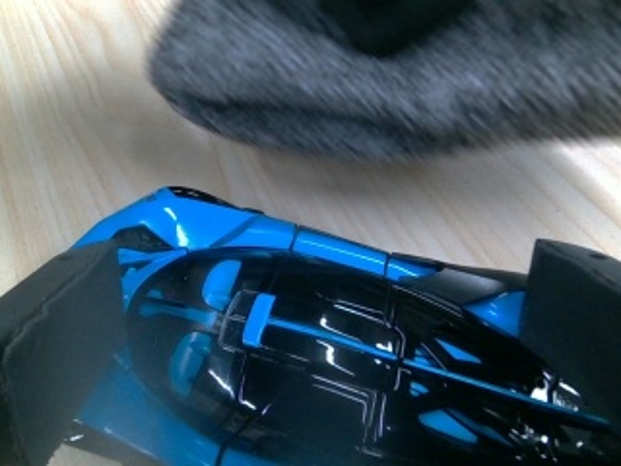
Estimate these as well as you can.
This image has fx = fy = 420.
Prompt: the spot at (210, 177) vs the spot at (596, 301), which is further away
Response: The more distant is the spot at (210, 177).

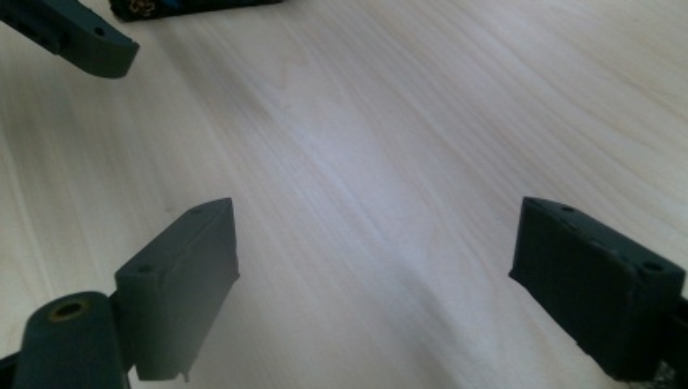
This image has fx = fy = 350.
Prompt: the spot at (231, 342) vs the spot at (30, 68), which is further away
Response: The more distant is the spot at (30, 68).

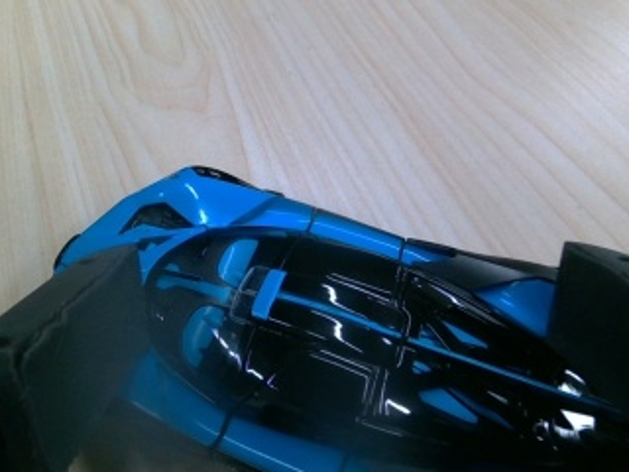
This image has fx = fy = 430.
Prompt: the spot at (81, 398) vs the spot at (578, 134), which is further away
Response: The more distant is the spot at (578, 134).

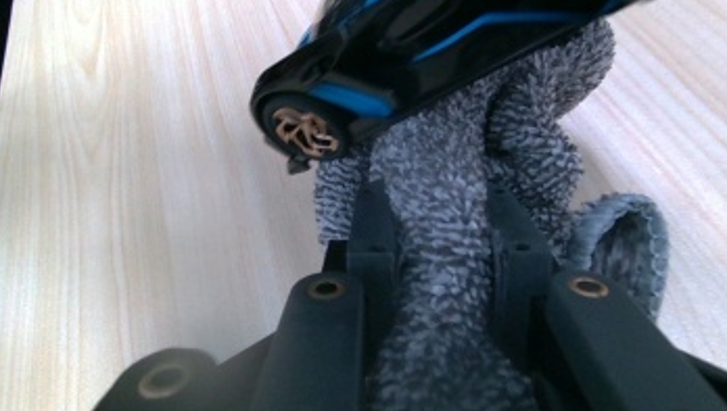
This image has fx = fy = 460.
Prompt: the spot at (458, 376) vs the spot at (477, 163), which is further away
Response: The more distant is the spot at (477, 163).

